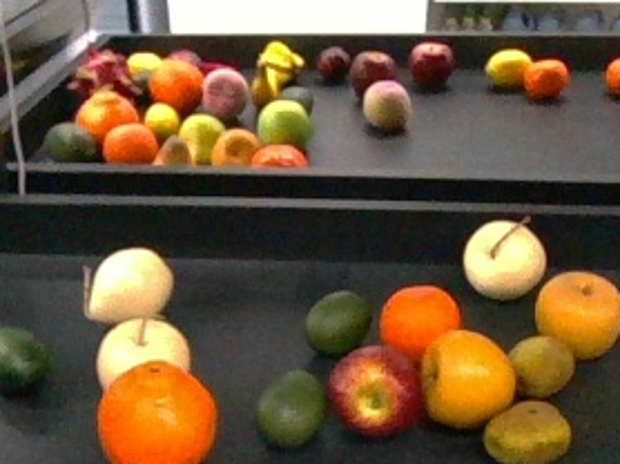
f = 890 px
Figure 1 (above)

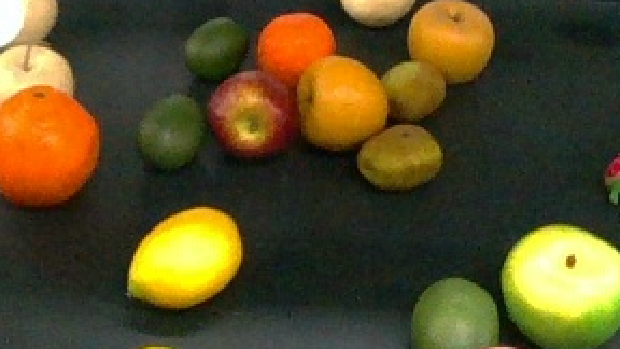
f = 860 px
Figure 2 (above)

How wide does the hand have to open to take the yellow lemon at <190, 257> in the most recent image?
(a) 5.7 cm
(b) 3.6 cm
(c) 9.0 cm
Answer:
c
